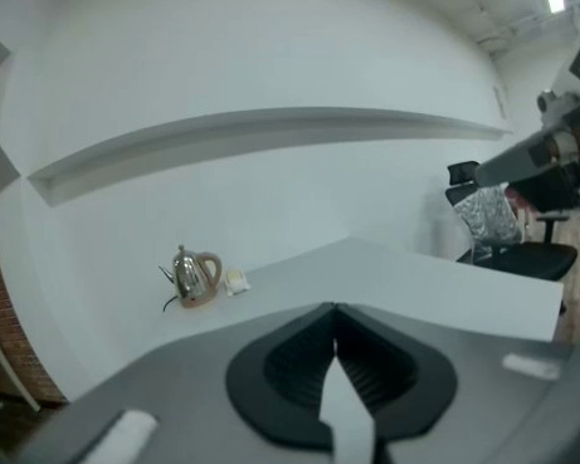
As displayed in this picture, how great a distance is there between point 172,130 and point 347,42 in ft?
3.371

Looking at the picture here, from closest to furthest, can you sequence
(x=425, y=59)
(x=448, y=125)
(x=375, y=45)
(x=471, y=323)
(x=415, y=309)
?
(x=471, y=323) → (x=415, y=309) → (x=375, y=45) → (x=425, y=59) → (x=448, y=125)

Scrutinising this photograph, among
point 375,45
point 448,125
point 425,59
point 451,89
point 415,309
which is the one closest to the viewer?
point 415,309

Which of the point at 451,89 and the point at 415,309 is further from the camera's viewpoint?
the point at 451,89

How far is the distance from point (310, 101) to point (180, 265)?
86.6 cm

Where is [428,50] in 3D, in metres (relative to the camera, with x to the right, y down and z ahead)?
(1.099, -1.546, 0.909)

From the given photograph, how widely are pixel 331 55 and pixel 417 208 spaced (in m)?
1.151

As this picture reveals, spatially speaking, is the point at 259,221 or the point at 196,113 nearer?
the point at 196,113

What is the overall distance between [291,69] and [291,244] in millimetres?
840

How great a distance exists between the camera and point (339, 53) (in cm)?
73.7

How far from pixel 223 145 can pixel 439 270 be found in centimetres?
97.8

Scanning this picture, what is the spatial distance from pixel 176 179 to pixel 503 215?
1.927 metres

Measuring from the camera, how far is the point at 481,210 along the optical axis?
0.857 meters

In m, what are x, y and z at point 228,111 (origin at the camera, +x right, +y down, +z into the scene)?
(-0.259, -0.464, 0.664)

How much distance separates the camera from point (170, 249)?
0.816 metres

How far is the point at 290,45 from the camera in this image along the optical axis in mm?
673

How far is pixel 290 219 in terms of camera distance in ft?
3.098

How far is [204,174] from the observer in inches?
32.02

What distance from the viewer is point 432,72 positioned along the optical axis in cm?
93.5

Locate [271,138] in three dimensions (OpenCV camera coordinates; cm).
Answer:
(-10.3, -44.7, 86.4)

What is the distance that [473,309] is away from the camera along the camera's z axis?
0.890 ft

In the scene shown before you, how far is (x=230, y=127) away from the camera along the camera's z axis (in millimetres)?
810
